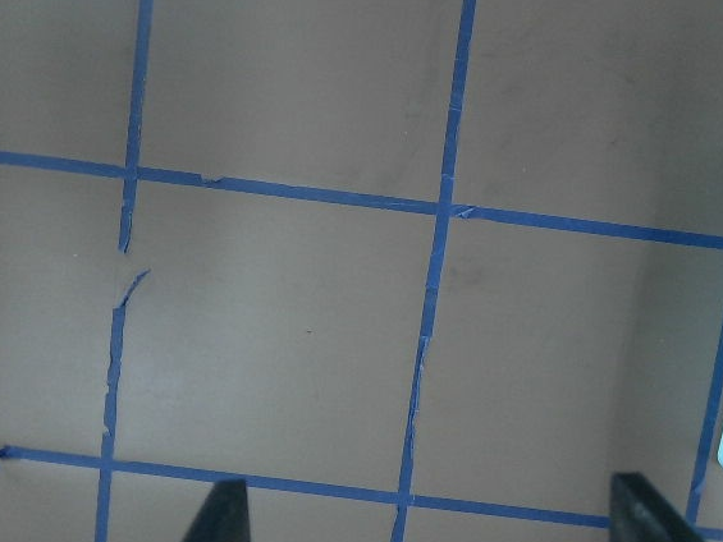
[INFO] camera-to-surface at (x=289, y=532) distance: 19.5 inches
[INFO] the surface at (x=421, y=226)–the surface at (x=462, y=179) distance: 1.9 inches
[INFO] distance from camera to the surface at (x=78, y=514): 19.8 inches
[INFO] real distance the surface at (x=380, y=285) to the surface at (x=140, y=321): 7.7 inches
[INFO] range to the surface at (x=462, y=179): 18.0 inches
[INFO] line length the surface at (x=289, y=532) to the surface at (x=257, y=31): 15.9 inches
